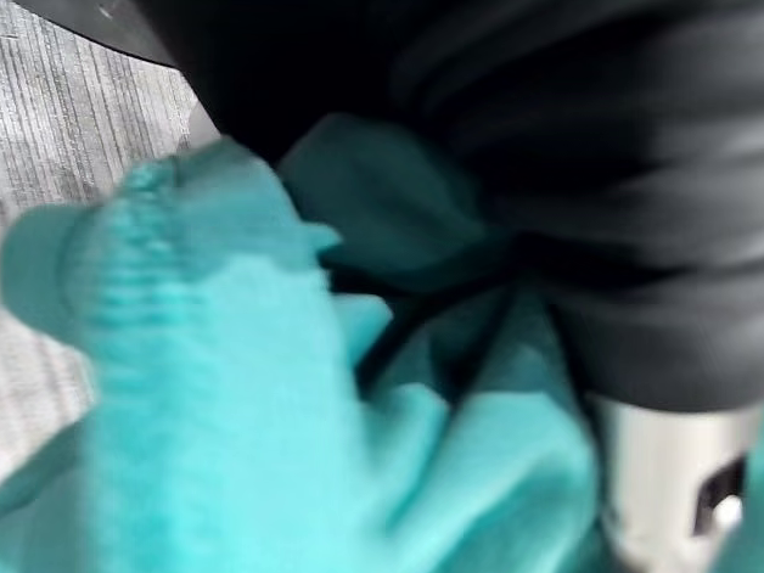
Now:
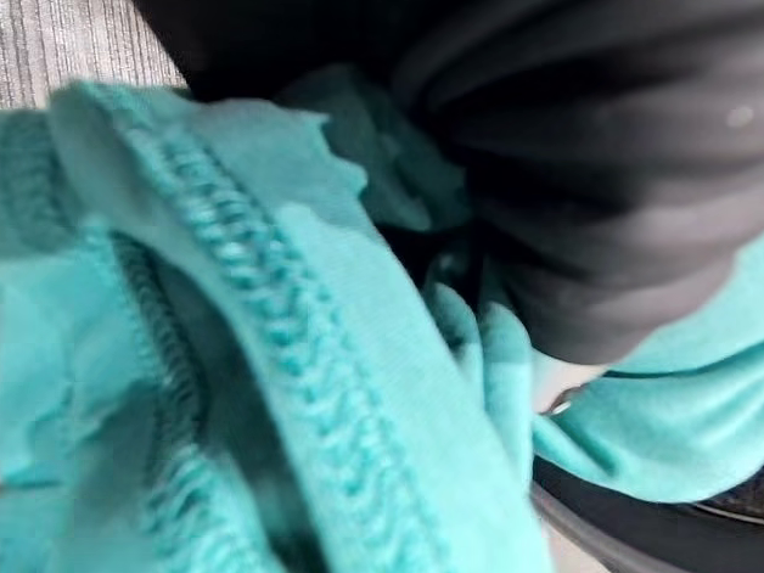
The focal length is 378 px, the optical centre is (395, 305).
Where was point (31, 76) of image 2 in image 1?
out of view
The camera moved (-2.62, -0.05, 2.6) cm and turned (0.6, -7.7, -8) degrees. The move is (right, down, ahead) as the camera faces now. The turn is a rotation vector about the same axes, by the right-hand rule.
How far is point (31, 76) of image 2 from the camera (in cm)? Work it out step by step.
Match in image 1: out of view, so can't triangulate
Estimated depth ≈ 35.1 cm
